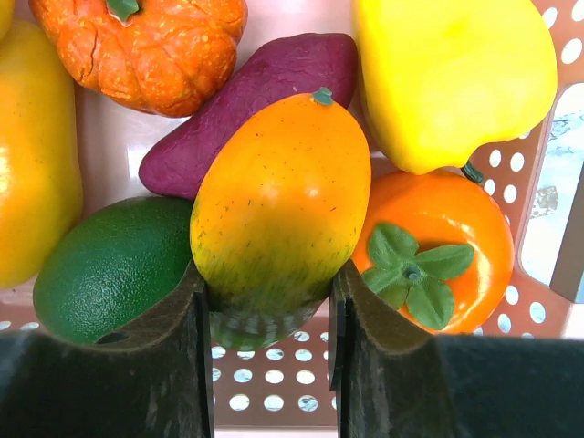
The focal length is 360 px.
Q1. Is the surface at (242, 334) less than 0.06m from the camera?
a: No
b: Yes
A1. a: No

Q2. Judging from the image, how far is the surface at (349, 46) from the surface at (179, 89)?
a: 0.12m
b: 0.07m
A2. b: 0.07m

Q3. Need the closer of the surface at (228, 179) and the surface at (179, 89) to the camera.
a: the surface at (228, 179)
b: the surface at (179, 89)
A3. a: the surface at (228, 179)

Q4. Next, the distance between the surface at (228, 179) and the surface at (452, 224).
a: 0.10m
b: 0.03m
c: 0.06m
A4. a: 0.10m

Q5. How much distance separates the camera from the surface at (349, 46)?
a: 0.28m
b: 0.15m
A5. b: 0.15m

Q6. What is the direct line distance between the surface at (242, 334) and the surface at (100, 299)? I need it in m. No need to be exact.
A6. 0.06m

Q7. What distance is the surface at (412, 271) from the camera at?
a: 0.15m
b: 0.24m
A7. a: 0.15m

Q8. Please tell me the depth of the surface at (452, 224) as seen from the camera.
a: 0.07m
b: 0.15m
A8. b: 0.15m

